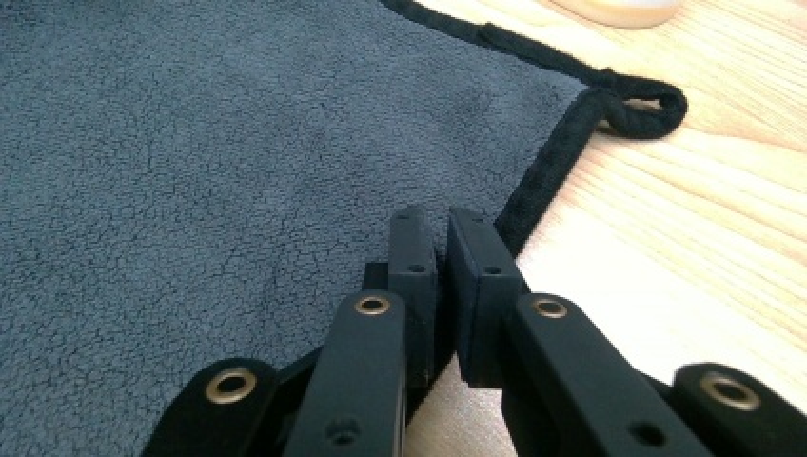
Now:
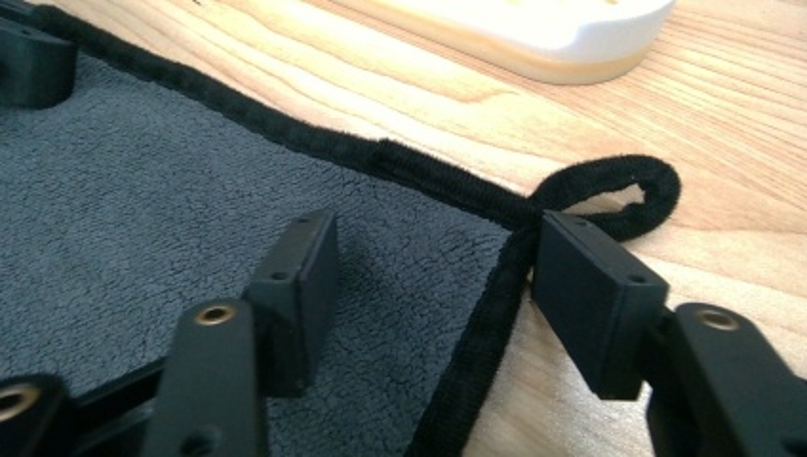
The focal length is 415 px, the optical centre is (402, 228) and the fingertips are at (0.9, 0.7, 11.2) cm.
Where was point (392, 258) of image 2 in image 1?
[493, 99]
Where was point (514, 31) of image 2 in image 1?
out of view
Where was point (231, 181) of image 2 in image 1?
[358, 39]
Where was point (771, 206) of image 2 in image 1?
[756, 125]
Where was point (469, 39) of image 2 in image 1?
out of view
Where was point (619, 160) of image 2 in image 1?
[651, 81]
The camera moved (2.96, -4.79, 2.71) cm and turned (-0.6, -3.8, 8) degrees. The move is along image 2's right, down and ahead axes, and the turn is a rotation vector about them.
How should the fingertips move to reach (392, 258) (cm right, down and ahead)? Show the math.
Same point in image 1: (493, 99)
Lens distortion: small
Without the rotation = (493, 99) rotated by (0.6, 3.8, -8) degrees = (503, 79)
Shift in y = 79 - 258 = -179 px
Pixels from centre = 79 - 228 = -149 px
Depth = (focal length · move down - pixels from centre · move ahead) / shift = (415 · (-4.79) - (-149) · 2.71) / (-179) = (-1987.85 - (-403.79)) / (-179) = -1584.06 / (-179) = 8.8 cm
Right of the camera = (x - centre x) · depth / focal length = (392 - 402) · 8.8 / 415 = -0.2 cm
Down from the camera = (y - centre y) · depth / focal length = (258 - 228) · 8.8 / 415 = 0.6 cm
Offset = (right, down, depth) - fingertips = (-0.2, 0.6, 8.8) - (0.9, 0.7, 11.2) = (-1.1, -0.1, -2.4) cm
Between the fingers? yes
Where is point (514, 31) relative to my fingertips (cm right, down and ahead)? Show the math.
Same point in image 1: out of view, so can't triangulate
Depth ≈ 13.5 cm
Right of the camera = (x - centre x) · depth / focal length = (514 - 402) · 13.5 / 415 = 3.6 cm
Down from the camera = (y - centre y) · depth / focal length = (31 - 228) · 13.5 / 415 = -6.4 cm
Offset = (right, down, depth) - fingertips = (3.6, -6.4, 13.5) - (0.9, 0.7, 11.2) = (2.7, -7.1, 2.3) cm
Between the fingers? no
